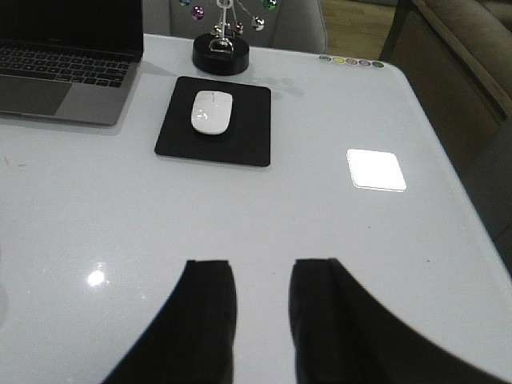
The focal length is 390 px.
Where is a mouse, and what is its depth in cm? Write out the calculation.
Location: (210, 115)
Opposite edges: (192, 109), (230, 115)
Size in the image = sqrt((230 - 192)^2 + (115 - 109)^2) = 38 px
True size ≈ 5.8 cm
Depth = focal length * true size / size in the image = 390 * 5.8 / 38 = 59.5 cm
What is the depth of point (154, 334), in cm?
7.9
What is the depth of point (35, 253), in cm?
41.7
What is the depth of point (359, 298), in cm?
8.9
